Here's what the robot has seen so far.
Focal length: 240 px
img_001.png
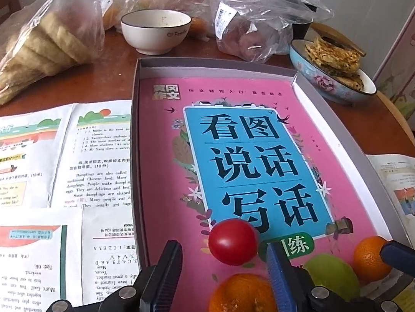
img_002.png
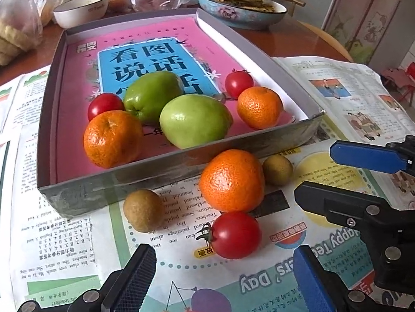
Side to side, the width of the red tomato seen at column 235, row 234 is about 30 millimetres.
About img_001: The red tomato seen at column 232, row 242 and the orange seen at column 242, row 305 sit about 41 millimetres from each other.
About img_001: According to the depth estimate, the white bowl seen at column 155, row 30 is 271 millimetres from the camera.
